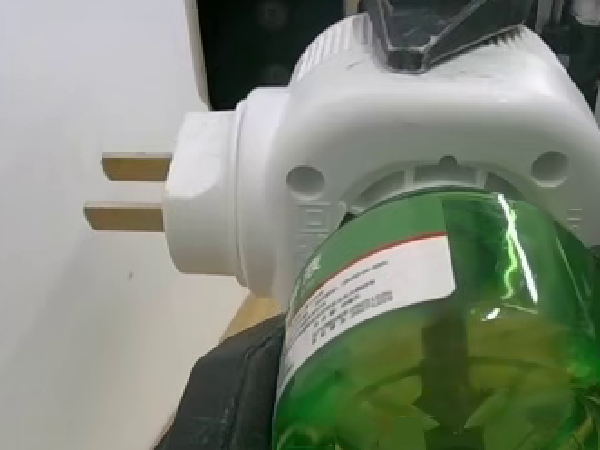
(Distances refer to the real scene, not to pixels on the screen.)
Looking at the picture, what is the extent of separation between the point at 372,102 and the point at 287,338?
0.036 metres

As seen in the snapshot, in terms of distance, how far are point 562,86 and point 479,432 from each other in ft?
0.178

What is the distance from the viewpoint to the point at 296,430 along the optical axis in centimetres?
7.4

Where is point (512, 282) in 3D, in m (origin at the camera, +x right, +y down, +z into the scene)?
(0.022, 0.006, 0.072)

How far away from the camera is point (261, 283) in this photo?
0.118 metres

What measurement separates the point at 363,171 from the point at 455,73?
19mm

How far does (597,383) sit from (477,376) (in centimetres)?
1.2

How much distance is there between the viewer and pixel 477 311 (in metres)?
0.069

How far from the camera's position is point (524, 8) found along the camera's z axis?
0.375ft

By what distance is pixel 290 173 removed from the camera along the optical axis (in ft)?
0.348

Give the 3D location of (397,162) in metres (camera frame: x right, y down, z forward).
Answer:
(0.014, -0.009, 0.102)

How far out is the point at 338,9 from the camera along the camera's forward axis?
0.195 meters

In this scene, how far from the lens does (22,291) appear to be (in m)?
0.354

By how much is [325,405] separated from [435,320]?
0.015m

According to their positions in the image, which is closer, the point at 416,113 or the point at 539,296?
the point at 539,296

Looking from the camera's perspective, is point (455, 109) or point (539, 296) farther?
point (455, 109)

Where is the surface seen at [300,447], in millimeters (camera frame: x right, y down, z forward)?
(0, 23, 75)

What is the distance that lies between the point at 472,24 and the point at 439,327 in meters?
0.056

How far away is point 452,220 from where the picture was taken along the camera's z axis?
0.081 m

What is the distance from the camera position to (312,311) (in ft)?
0.262

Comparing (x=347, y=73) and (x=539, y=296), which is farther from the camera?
(x=347, y=73)
